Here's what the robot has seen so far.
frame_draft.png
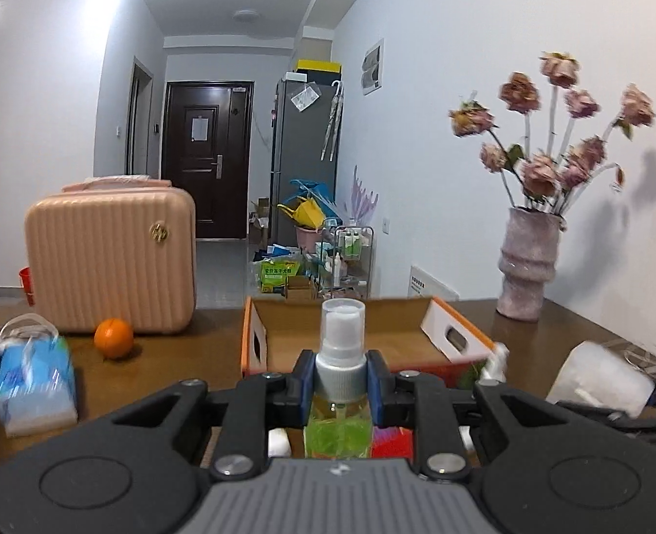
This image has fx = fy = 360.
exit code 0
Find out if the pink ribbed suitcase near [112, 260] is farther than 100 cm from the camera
no

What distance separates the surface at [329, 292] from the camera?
234.5 cm

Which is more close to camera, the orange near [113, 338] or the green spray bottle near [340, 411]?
the green spray bottle

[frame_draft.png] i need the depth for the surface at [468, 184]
128.1 cm

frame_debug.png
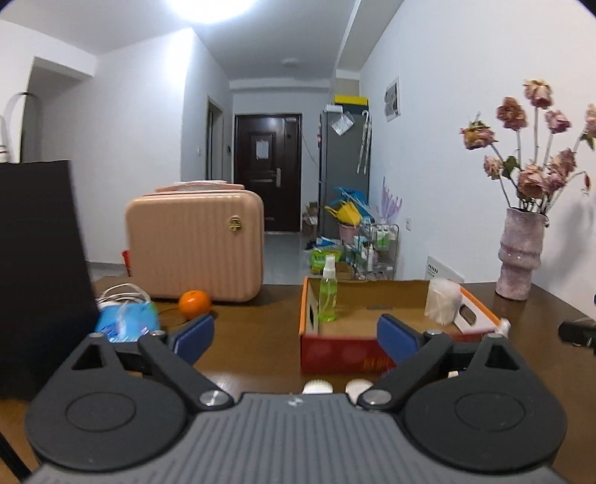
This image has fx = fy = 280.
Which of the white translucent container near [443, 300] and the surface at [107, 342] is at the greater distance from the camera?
the white translucent container near [443, 300]

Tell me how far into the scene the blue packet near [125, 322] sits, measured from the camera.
35.3 cm

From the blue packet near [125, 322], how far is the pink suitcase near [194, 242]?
22.9 cm

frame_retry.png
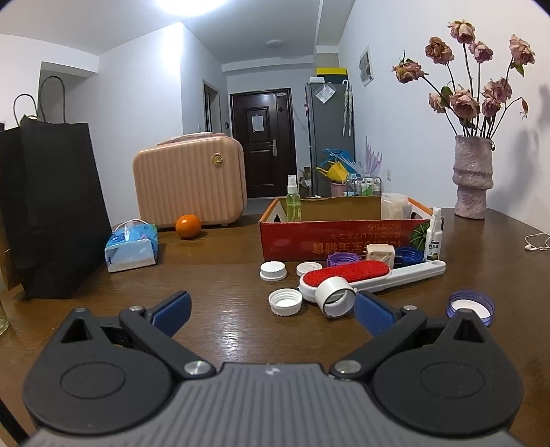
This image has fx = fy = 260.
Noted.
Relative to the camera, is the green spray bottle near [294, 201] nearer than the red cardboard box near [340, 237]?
no

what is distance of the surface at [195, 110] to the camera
296.2 cm

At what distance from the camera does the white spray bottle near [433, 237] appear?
35.1 cm

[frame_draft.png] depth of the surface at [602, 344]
59.2 cm

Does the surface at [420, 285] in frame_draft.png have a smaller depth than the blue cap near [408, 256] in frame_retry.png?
no

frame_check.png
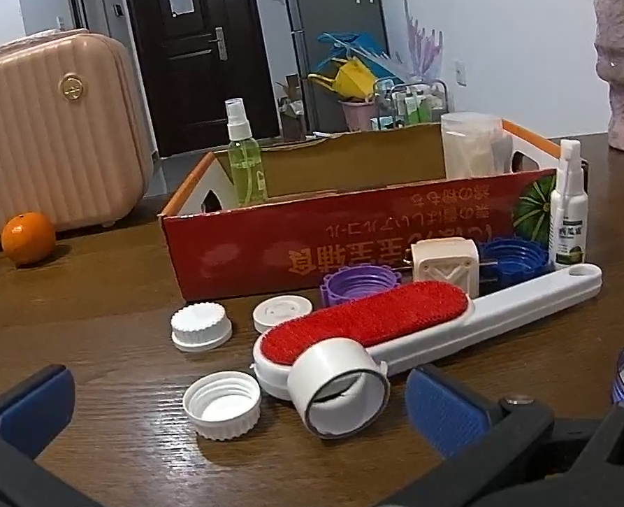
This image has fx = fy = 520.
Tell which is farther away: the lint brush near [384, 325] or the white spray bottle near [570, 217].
the white spray bottle

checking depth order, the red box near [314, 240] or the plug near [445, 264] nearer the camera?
the plug

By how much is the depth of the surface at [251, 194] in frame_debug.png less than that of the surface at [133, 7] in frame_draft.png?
171.4 cm

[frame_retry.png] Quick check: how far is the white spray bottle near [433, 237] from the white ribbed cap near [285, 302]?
25.7 cm

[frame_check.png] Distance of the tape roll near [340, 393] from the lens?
24.0 cm

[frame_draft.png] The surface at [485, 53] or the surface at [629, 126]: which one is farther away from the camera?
the surface at [485, 53]

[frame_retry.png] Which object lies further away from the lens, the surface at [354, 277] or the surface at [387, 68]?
the surface at [387, 68]

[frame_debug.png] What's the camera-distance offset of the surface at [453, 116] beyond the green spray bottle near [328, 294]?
67.1 cm

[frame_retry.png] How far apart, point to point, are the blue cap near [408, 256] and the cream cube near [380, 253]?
6.2 cm

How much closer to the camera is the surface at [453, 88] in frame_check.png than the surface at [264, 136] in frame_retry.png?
270.5 cm

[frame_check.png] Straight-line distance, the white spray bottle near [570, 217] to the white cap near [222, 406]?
25.7 cm

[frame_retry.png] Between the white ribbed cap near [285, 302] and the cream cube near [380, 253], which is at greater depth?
the cream cube

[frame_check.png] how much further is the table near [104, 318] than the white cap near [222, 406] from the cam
13.1 cm

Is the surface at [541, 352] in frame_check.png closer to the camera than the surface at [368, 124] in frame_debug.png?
yes

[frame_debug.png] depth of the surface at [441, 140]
136.4 cm

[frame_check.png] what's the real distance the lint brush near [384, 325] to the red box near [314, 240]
11.3 cm

